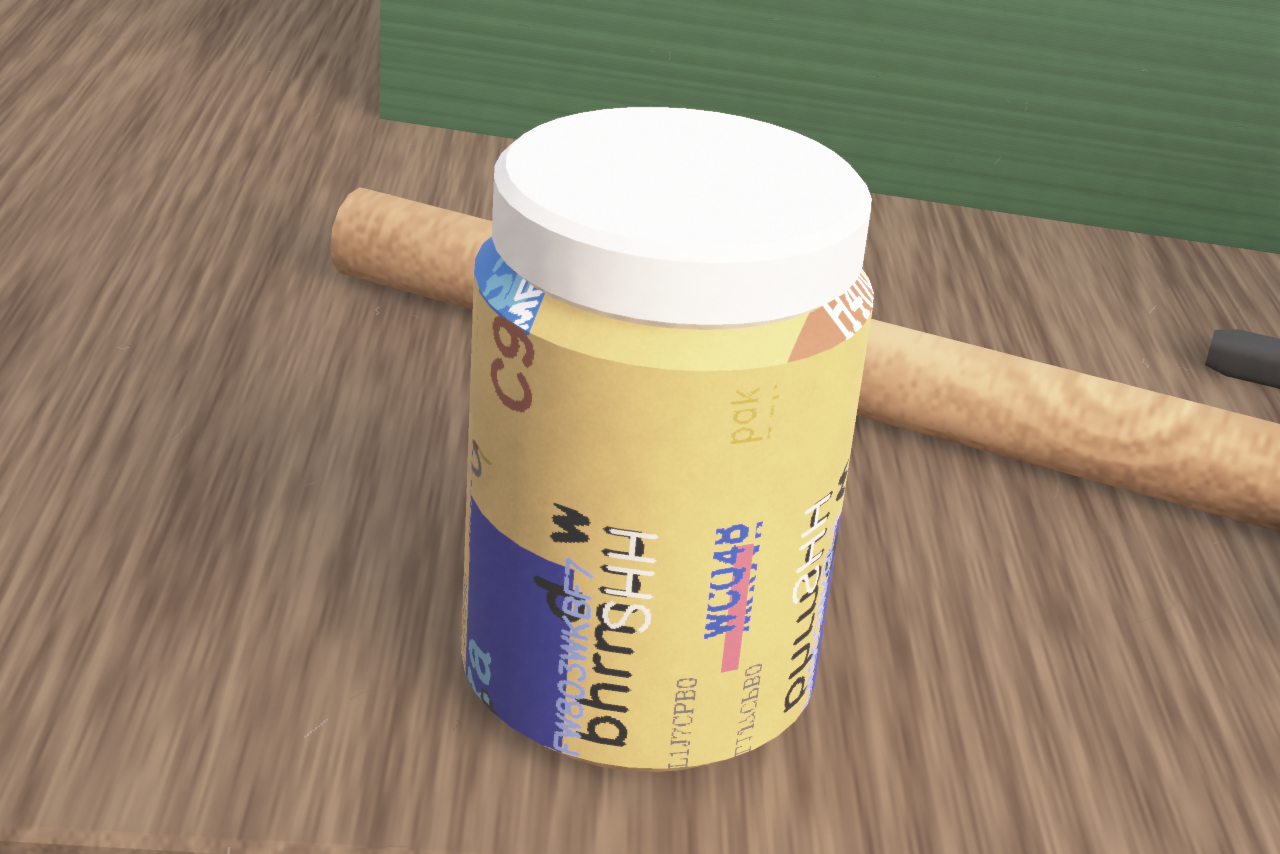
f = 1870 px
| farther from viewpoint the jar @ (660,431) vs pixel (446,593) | Pixel (446,593) |
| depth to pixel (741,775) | 0.354 m |
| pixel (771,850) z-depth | 0.336 m |
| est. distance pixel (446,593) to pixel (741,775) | 0.081 m |
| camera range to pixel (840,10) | 0.582 m |
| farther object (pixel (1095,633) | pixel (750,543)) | Pixel (1095,633) |
